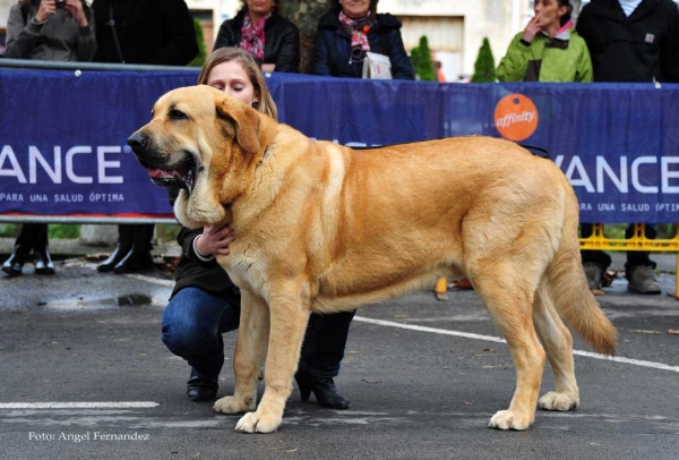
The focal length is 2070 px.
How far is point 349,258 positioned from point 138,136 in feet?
4.41

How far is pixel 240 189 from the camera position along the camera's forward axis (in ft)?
30.7

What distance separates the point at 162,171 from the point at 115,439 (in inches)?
46.8

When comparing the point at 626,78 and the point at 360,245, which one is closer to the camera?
the point at 360,245

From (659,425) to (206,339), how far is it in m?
2.24

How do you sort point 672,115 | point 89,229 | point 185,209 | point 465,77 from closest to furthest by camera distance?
point 185,209, point 672,115, point 89,229, point 465,77

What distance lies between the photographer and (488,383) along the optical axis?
1158 cm

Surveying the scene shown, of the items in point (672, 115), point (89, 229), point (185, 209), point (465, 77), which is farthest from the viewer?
point (465, 77)

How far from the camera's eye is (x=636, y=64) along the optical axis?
1814 cm

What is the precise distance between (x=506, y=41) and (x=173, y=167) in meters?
45.3

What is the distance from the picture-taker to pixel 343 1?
18078mm

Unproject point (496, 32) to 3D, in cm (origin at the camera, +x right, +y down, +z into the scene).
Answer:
(401, -506, 5309)

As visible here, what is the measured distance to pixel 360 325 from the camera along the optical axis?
50.2 ft

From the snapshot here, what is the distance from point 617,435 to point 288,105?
26.7ft

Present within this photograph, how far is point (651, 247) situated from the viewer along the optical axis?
17.5 m

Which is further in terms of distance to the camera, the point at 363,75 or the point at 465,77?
the point at 465,77

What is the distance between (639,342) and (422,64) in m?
22.6

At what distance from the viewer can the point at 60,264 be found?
67.4ft

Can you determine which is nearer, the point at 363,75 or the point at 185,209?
the point at 185,209

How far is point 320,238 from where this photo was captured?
9445 millimetres

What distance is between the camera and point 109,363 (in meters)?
12.5

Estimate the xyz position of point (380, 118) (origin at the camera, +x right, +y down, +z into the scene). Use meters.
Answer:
(0.34, -0.92, 17.14)

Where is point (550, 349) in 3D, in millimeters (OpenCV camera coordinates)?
(1045, 591, 10266)
